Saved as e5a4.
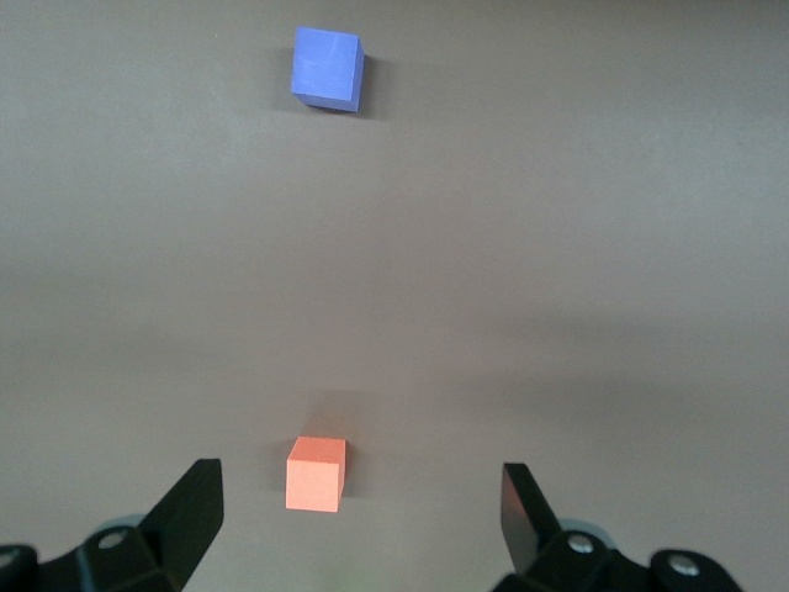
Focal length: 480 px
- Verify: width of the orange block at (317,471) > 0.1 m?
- nope
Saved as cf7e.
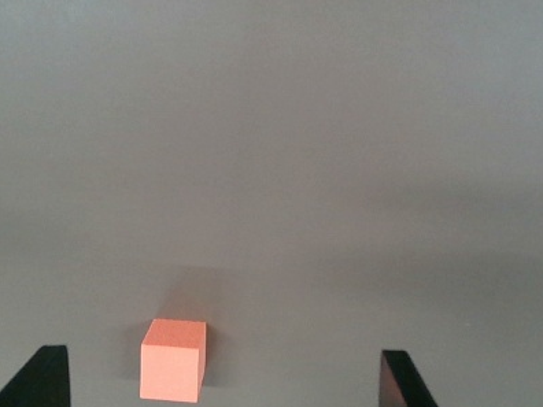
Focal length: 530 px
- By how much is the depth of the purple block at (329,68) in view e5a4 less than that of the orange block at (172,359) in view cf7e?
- 0.091 m
